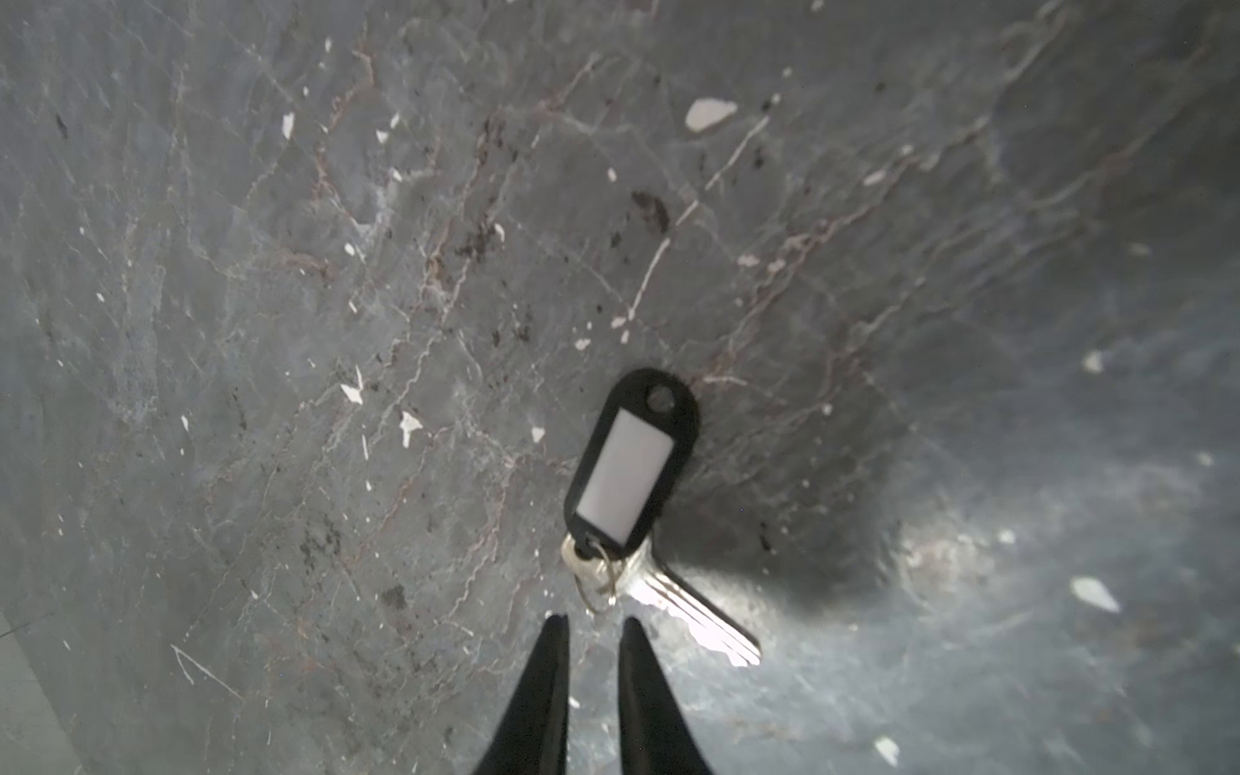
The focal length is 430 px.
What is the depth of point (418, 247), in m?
0.12
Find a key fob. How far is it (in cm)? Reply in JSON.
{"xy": [643, 437], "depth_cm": 9.9}
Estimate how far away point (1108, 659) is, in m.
0.08
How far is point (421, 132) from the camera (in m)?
0.11
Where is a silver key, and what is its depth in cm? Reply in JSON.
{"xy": [635, 577], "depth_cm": 11.2}
